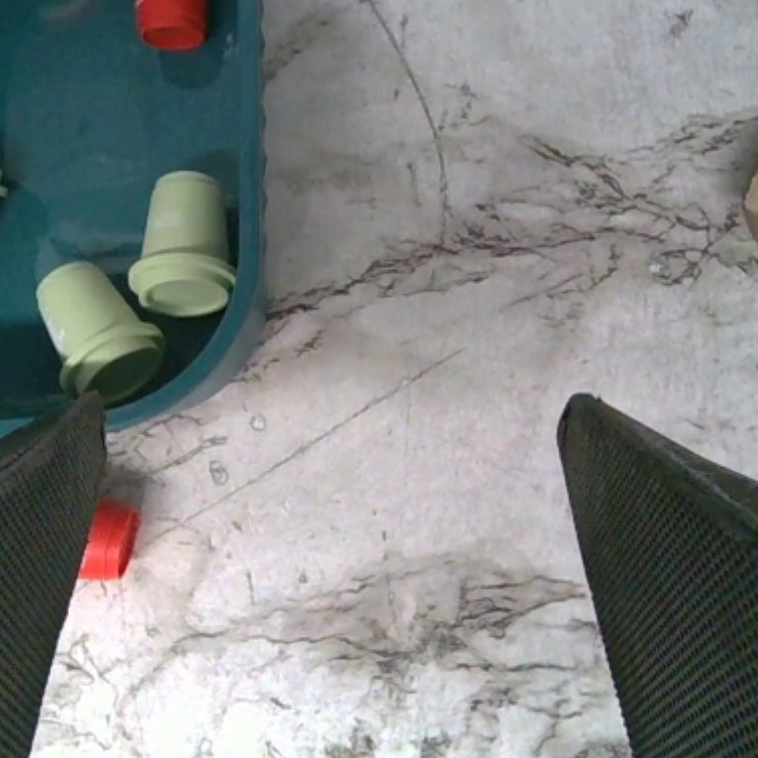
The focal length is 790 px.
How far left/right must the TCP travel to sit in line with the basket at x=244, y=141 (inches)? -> left 0.9 inches
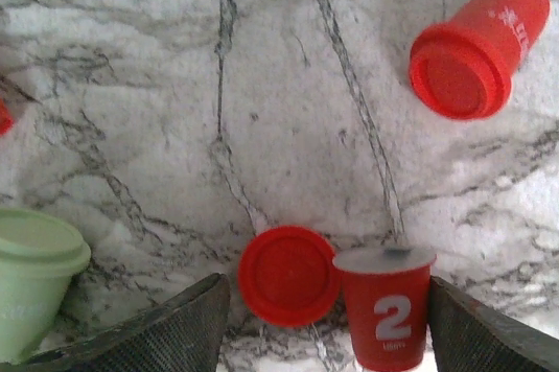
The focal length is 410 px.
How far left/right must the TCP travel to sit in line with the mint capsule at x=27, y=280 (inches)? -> left 3.3 inches
